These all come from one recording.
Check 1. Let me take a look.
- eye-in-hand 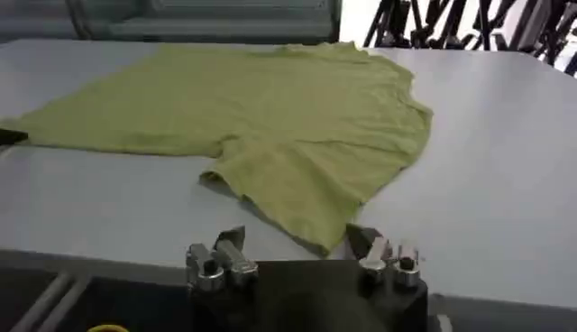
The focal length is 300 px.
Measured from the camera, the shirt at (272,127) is 36.8 centimetres away.
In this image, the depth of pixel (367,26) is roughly 148.1 centimetres.
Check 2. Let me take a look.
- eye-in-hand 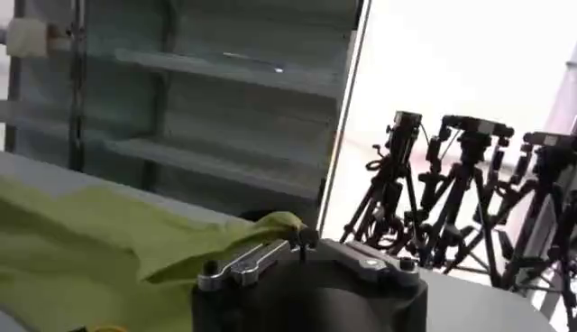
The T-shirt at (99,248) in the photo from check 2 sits 38.9 centimetres from the camera.
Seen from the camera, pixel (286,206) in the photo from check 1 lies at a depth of 25.6 centimetres.
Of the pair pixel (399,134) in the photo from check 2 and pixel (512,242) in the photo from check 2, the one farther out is pixel (512,242) in the photo from check 2.
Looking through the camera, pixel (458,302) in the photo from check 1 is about 19.5 centimetres away.
